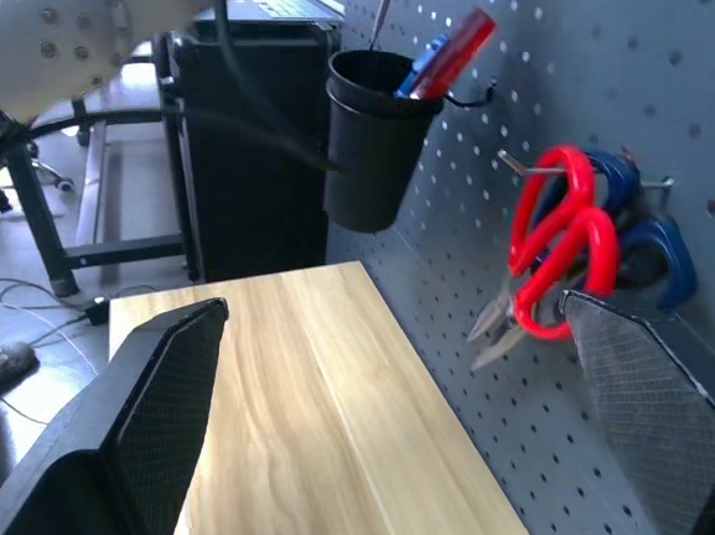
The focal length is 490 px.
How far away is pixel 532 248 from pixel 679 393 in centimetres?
18.9

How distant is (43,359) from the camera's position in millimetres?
1211

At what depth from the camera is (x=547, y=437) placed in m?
0.32

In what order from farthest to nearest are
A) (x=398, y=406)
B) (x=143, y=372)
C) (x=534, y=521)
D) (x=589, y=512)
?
(x=398, y=406)
(x=534, y=521)
(x=589, y=512)
(x=143, y=372)

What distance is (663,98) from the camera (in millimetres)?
214

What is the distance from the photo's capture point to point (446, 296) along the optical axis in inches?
16.75

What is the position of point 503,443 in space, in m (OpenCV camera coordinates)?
(0.113, 0.136, 0.375)

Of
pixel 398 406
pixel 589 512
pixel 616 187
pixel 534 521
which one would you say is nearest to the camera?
pixel 616 187

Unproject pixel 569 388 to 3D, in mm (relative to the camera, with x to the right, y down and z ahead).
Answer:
(129, 74, 296)

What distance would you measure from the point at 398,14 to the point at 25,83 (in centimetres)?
32.9

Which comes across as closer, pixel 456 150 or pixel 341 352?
pixel 456 150

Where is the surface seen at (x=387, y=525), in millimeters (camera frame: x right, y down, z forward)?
(22, 189, 352)

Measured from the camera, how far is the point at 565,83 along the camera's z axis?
0.872 feet

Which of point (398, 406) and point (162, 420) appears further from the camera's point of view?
point (398, 406)

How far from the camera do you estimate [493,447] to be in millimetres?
389

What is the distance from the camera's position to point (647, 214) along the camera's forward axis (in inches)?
8.89

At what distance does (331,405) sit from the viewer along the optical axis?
431 mm

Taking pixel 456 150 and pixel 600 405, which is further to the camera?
pixel 456 150

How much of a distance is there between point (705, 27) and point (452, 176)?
20.4 cm

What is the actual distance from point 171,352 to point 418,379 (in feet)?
1.35

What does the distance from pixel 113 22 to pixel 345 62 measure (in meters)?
0.18

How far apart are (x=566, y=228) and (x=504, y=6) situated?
0.527 feet

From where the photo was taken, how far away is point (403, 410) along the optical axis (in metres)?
0.44
